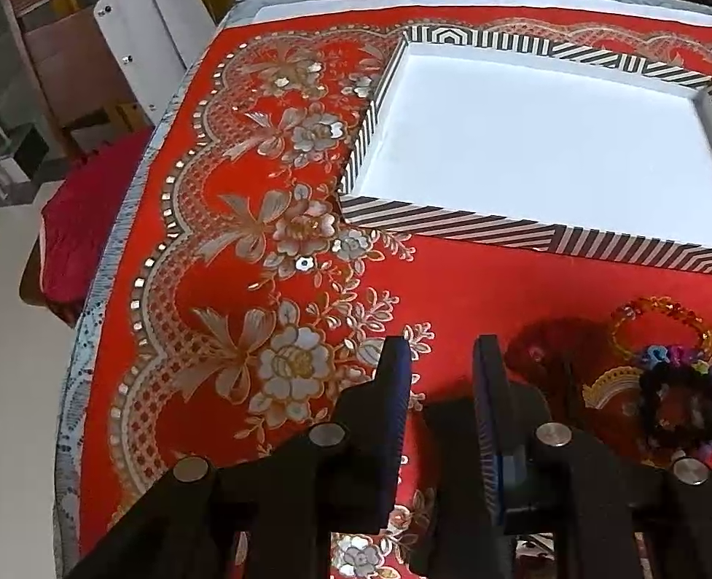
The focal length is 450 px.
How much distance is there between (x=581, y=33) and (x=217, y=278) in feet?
1.564

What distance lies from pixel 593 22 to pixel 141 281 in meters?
0.574

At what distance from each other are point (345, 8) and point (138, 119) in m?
0.786

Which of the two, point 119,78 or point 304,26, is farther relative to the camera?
point 119,78

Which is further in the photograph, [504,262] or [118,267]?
[118,267]

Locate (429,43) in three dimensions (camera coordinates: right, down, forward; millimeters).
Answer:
(67, -247, 398)

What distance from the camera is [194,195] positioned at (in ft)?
1.204

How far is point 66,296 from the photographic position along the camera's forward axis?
0.773 meters

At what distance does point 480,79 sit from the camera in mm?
383

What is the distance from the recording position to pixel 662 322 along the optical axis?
0.252 m

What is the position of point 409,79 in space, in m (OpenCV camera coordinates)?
(0.047, -0.201, 0.396)

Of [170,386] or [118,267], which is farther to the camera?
[118,267]

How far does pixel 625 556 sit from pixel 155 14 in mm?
969

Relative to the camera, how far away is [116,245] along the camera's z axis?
1.168ft

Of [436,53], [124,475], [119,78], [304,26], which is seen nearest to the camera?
[124,475]

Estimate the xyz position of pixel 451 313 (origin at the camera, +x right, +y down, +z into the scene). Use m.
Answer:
(0.061, 0.016, 0.284)

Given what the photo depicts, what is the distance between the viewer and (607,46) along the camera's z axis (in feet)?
1.310

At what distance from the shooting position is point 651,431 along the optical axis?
21.1cm

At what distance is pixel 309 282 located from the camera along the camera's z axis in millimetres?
311

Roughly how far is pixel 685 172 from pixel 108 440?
0.509 meters

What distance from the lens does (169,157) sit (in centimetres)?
39.7

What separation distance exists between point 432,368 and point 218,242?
0.188 m

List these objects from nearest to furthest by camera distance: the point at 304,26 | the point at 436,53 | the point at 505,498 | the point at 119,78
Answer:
1. the point at 505,498
2. the point at 436,53
3. the point at 304,26
4. the point at 119,78
